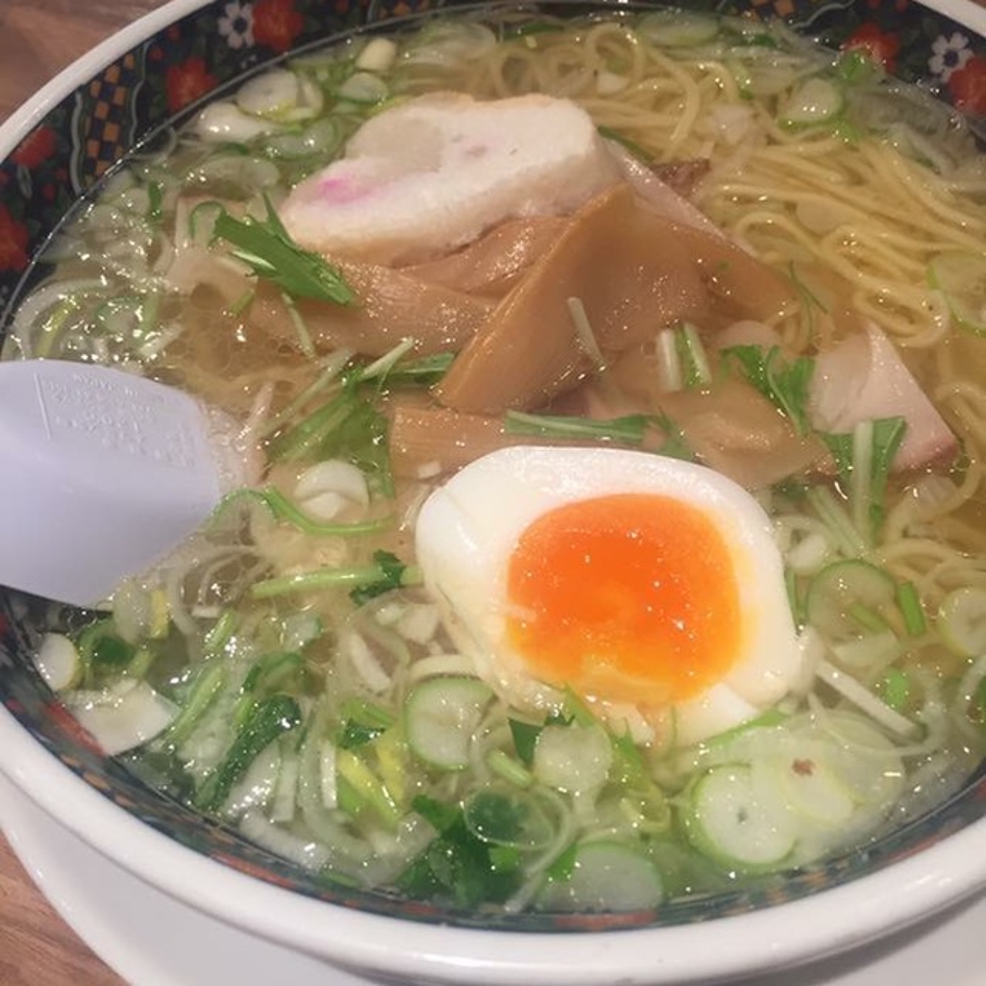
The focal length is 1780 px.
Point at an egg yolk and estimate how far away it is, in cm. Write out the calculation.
Location: (624, 598)
Edges: (507, 576), (738, 623)
Apparent size = √((738 - 507)² + (623 - 576)²) = 236 px
True size ≈ 3.1 cm
Depth = focal length × true size / apparent size = 1780 × 3.1 / 236 = 23.4 cm
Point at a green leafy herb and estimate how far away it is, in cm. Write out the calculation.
Location: (344, 576)
Edges: (250, 589), (419, 572)
Apparent size = √((419 - 250)² + (589 - 572)²) = 170 px
True size ≈ 2.3 cm
Depth = focal length × true size / apparent size = 1780 × 2.3 / 170 = 24.1 cm
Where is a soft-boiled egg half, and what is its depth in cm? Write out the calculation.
Location: (613, 586)
Edges: (419, 515), (798, 653)
Apparent size = √((798 - 419)² + (653 - 515)²) = 403 px
True size ≈ 5.4 cm
Depth = focal length × true size / apparent size = 1780 × 5.4 / 403 = 23.9 cm
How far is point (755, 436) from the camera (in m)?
0.252
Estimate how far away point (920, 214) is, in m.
0.290
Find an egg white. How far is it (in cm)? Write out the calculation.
Location: (573, 475)
Edges: (419, 515), (795, 635)
Apparent size = √((795 - 419)² + (635 - 515)²) = 395 px
True size ≈ 5.4 cm
Depth = focal length × true size / apparent size = 1780 × 5.4 / 395 = 24.3 cm
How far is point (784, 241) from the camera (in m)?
0.290
